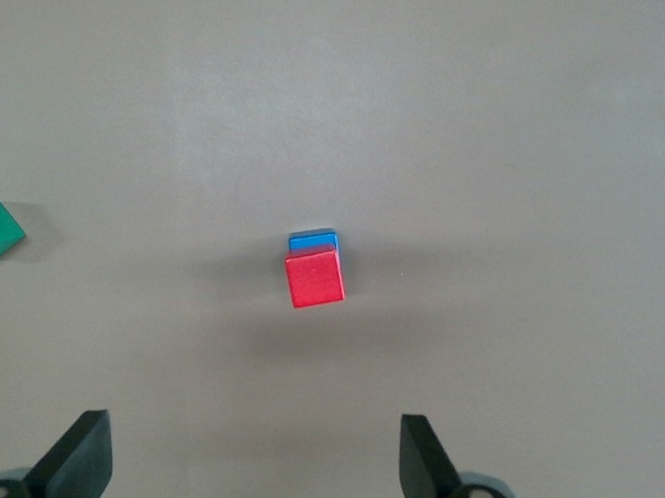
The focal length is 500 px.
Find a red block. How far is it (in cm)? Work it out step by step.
Location: (312, 268)
Endpoints: (309, 247), (319, 304)
Apparent size = sqrt((319 - 309)^2 + (304 - 247)^2) = 58 px
Actual size ≈ 5.4 cm
Depth = focal length * actual size / apparent size = 500 * 5.4 / 58 = 46.6 cm
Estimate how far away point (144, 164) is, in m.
0.543
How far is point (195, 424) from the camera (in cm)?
58.6
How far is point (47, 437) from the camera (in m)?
0.592
